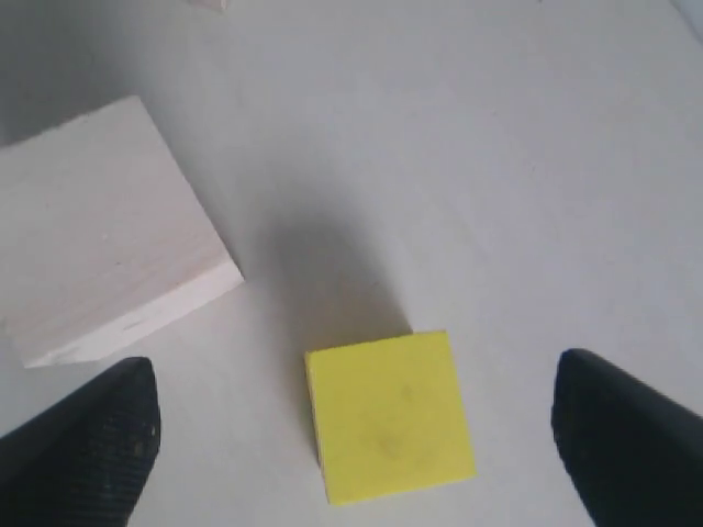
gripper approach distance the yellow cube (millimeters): 76
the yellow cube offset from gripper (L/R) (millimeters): right: 16
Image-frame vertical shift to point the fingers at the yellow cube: down
